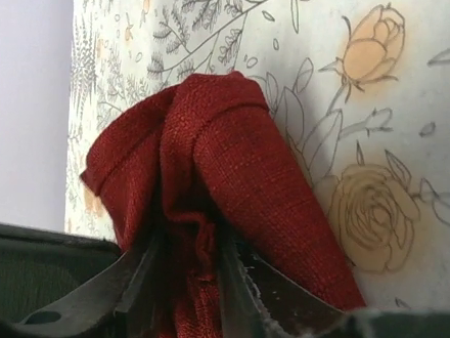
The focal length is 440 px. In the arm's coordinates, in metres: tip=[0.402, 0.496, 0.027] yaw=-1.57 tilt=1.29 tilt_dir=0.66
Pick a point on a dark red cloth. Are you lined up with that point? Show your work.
Dark red cloth: pixel (193, 150)
Spot straight below the gripper: (191, 235)
Error right in the image ≈ 0.026 m
Error up in the image ≈ 0.027 m
Image right, in the arm's axes = (cos(yaw), sin(yaw)) = (cos(-1.57), sin(-1.57)) = (0.001, -1.000)
Image up, in the arm's axes = (-sin(yaw), cos(yaw)) = (1.000, 0.001)
Move = error right · image right + error up · image up = 0.026 · (0.001, -1.000) + 0.027 · (1.000, 0.001) = (0.027, -0.026) m
Target = tip + move = (0.402, 0.496) + (0.027, -0.026) = (0.429, 0.470) m
Distance to move = √(0.027² + (-0.026)²) = 0.037 m
Lined up (within 0.02 m)? 0.037 ≥ 0.02, so no
